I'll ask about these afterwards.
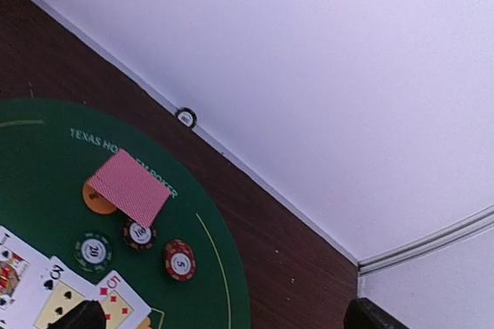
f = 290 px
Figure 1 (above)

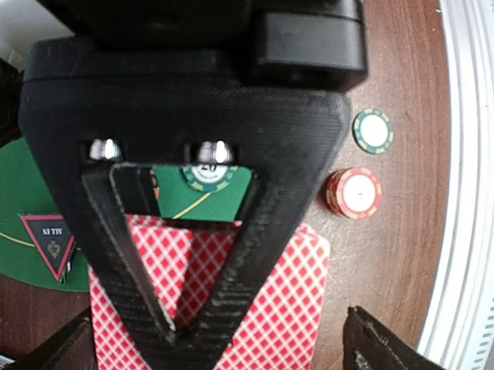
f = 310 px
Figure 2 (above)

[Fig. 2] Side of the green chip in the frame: right.
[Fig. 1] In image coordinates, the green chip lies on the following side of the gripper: left.
